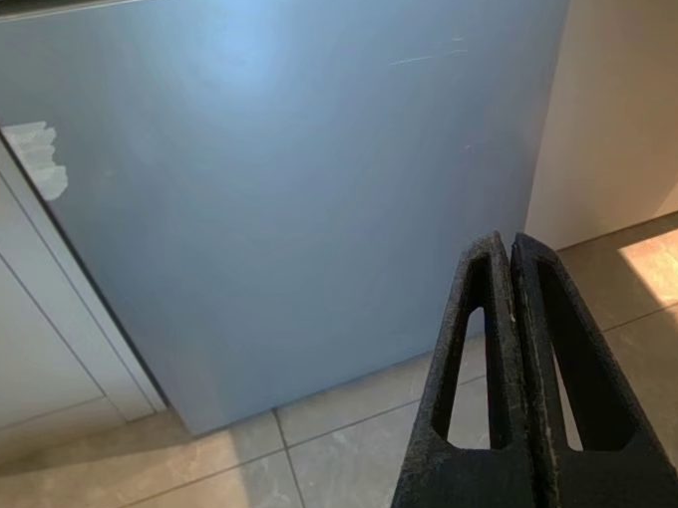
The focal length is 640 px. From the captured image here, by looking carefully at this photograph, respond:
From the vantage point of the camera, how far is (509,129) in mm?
859

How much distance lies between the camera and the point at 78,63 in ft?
2.100

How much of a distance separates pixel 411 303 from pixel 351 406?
25.4 centimetres

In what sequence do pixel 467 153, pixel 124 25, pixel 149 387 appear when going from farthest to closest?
pixel 149 387 → pixel 467 153 → pixel 124 25

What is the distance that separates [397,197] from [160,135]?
31.8cm

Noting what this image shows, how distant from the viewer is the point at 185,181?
0.770m

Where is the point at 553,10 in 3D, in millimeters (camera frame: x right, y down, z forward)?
(257, -293, 741)

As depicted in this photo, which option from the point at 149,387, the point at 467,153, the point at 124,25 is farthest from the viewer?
the point at 149,387

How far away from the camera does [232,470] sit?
1.156 m

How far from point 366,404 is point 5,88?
0.791 metres

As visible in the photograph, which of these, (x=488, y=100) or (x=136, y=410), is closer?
(x=488, y=100)

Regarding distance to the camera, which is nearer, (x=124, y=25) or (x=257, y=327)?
(x=124, y=25)

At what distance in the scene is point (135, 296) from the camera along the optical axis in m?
0.880

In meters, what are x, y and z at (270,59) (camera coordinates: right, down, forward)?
(-0.066, -0.200, 0.688)

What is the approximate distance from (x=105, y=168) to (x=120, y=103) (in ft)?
0.268

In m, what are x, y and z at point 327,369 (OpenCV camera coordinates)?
(-0.015, 0.205, 1.157)

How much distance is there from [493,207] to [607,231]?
44.8 centimetres

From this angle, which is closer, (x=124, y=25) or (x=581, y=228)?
(x=124, y=25)

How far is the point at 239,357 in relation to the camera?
41.13 inches

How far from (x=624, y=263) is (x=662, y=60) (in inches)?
20.39

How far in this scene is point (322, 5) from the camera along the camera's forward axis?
0.660m

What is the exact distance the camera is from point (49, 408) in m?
1.133

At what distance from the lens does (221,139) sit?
2.437 feet
